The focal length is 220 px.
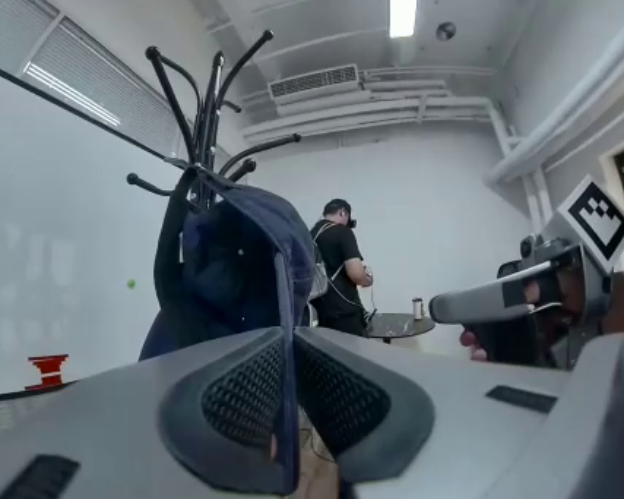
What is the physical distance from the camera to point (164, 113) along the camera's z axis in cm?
114.3

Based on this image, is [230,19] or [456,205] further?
[456,205]

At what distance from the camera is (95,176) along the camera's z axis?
511mm

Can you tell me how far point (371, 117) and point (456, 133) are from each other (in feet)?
3.54

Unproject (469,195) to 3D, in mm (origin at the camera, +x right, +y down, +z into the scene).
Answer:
(1708, -530, 2079)

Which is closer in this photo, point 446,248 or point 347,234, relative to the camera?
point 347,234

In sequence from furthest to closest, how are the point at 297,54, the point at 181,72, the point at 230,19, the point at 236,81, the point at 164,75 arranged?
the point at 236,81, the point at 297,54, the point at 230,19, the point at 181,72, the point at 164,75

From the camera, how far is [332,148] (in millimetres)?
2382

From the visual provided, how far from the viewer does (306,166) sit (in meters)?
2.42

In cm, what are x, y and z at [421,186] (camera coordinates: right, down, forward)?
(117.8, -64.1, 217.7)

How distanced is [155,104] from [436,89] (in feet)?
8.47

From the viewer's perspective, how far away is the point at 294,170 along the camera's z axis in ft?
8.03

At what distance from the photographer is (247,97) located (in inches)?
85.43

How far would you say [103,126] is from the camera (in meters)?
0.50

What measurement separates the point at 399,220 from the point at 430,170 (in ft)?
2.20

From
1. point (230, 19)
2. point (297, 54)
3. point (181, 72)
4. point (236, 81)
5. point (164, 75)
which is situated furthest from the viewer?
point (236, 81)

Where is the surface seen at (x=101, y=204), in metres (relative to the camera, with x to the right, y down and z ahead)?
(-0.707, -0.131, 0.544)

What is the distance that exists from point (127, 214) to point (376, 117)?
2.29 m

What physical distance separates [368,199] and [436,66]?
1.68 meters

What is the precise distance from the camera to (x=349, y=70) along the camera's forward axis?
163.2 centimetres

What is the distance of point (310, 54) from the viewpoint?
177.8 centimetres

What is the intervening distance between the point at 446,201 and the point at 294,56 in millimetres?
2227

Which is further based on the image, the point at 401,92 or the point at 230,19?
the point at 401,92
